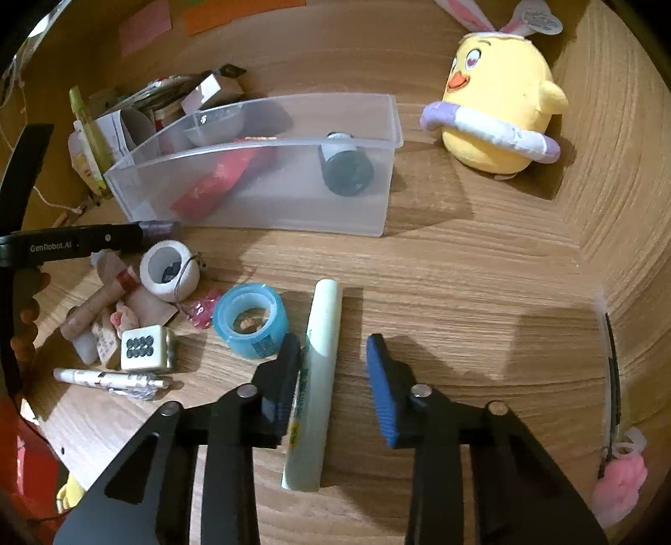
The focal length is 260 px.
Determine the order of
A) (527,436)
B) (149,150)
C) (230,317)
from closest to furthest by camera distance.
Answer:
(527,436), (230,317), (149,150)

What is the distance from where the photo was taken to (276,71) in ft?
0.963

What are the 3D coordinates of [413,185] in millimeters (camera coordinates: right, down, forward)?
(79, -90, 228)

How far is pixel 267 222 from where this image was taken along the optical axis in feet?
0.627

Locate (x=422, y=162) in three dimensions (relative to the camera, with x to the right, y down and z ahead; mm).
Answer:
(104, -132, 260)

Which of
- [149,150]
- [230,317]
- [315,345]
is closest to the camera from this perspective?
[315,345]

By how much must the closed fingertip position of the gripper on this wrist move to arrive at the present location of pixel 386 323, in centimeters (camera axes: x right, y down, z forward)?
(2.9, -1.2, 0.9)

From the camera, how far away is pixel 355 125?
0.252 m

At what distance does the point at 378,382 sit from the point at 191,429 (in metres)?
0.067

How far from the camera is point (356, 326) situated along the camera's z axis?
139mm

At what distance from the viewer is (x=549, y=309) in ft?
0.428

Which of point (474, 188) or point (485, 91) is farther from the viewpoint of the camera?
point (474, 188)

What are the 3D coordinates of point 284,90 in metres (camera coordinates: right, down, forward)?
(-0.070, -0.290, 0.317)

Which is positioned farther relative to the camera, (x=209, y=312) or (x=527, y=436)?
(x=209, y=312)

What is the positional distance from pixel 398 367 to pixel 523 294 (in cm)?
11.9

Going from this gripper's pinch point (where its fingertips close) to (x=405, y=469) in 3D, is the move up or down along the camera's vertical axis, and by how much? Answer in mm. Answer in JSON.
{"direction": "down", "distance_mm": 47}

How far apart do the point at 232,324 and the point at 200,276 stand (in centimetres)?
5.9

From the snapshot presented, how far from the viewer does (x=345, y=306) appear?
0.484 feet

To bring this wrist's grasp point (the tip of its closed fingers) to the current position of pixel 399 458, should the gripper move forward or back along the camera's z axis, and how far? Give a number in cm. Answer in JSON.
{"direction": "back", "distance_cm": 3.7}

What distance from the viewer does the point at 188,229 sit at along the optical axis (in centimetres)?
21.0

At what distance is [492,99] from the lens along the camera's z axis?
15.8cm

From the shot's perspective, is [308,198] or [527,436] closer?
[527,436]

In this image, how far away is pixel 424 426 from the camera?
0.207 ft

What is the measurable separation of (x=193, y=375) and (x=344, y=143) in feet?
0.500

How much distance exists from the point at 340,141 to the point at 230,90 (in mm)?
300

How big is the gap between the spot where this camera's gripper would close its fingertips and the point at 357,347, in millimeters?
13

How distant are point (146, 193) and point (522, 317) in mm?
305
